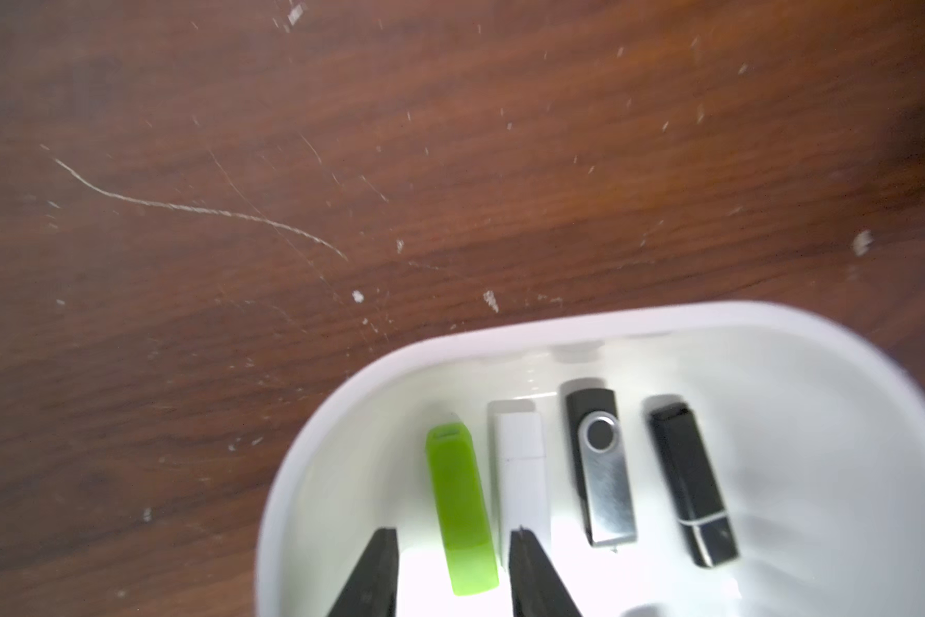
Measured at the fingertips, my distance to the green usb flash drive is 32 millimetres.
